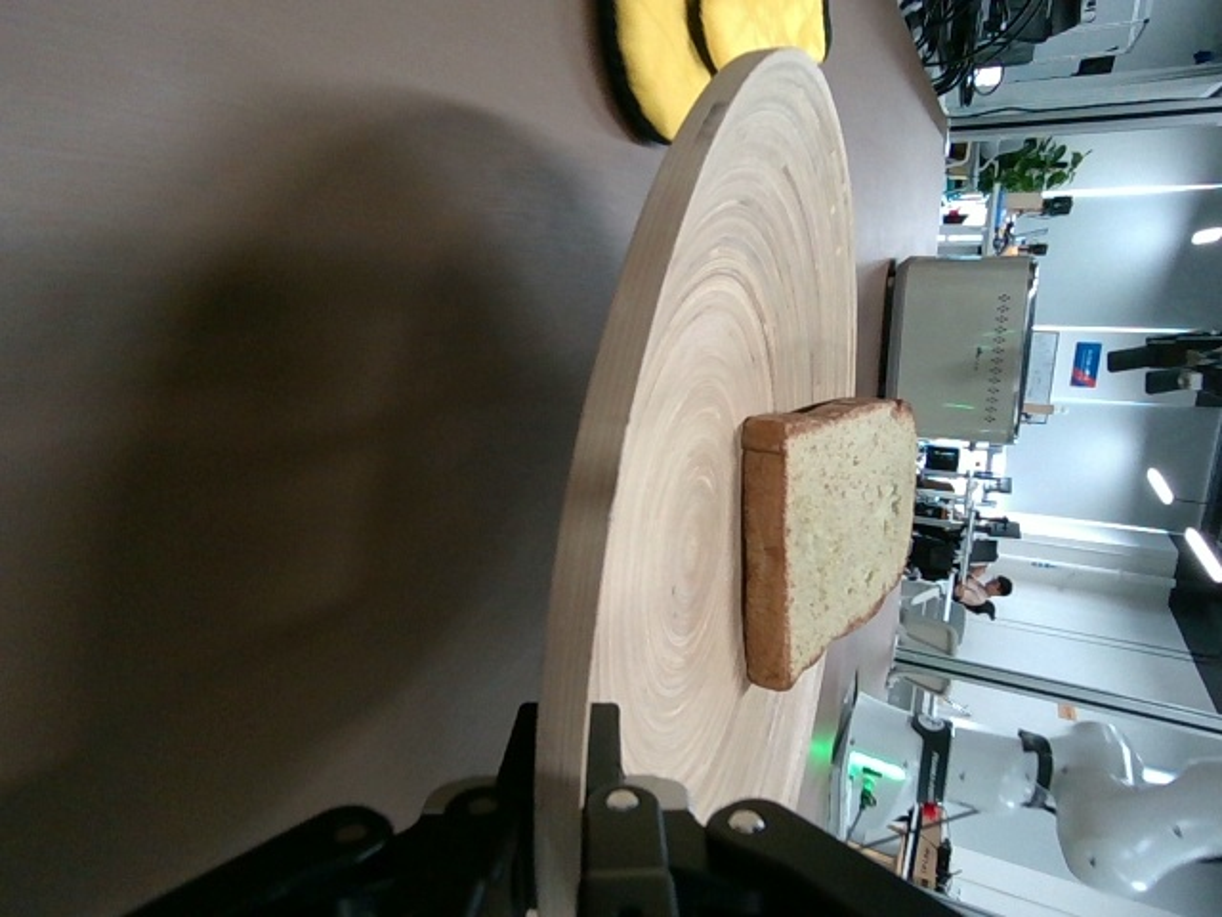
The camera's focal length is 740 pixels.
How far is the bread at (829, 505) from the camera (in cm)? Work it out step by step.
Real span: about 10.8 cm
Opposite edges: (828, 404), (831, 641)
Span in pixels = sqrt((831 - 828)^2 + (641 - 404)^2) = 237 px
Depth = focal length * real span / span in pixels = 740 * 10.8 / 237 = 33.7 cm
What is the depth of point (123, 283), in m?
0.140
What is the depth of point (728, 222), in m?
0.215
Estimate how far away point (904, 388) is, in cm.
100.8
